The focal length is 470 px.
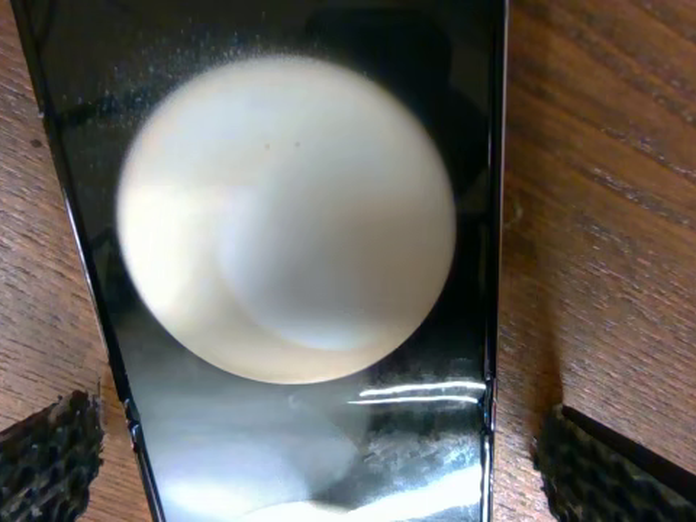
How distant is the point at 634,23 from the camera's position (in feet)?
0.279

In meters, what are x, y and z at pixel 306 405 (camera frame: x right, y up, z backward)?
(-0.009, -0.032, -0.103)

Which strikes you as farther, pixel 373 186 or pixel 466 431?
pixel 466 431

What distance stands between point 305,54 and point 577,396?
0.092 m

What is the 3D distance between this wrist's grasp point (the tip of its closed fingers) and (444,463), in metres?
0.032

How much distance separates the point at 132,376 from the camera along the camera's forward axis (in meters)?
0.101

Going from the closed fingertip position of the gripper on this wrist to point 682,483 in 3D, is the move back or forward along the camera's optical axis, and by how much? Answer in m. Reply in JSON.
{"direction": "back", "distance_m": 0.029}

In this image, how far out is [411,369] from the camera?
0.099 m

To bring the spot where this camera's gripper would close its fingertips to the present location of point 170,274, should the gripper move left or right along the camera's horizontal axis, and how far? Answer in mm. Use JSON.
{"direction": "left", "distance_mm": 29}

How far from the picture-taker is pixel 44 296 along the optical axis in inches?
3.98

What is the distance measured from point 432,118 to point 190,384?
0.073 metres

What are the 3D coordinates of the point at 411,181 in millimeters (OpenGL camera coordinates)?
(11, 14, -85)

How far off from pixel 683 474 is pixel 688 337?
0.045 meters

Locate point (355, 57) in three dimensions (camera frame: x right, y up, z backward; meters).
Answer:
(0.001, 0.034, -0.079)

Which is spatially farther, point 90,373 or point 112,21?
point 90,373

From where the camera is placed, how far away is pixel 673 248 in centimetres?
9.7

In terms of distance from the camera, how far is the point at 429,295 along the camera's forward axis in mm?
93

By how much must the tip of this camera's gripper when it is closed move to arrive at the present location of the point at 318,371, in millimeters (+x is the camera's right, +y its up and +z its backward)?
(-1, 11, -3)

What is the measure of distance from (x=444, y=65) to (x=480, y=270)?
38 millimetres

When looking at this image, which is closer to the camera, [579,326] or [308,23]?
[308,23]

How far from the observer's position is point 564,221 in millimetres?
95

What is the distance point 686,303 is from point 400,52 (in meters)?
0.079

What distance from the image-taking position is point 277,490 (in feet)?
0.363

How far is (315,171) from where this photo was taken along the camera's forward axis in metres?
0.082

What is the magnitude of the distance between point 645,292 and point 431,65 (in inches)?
2.56
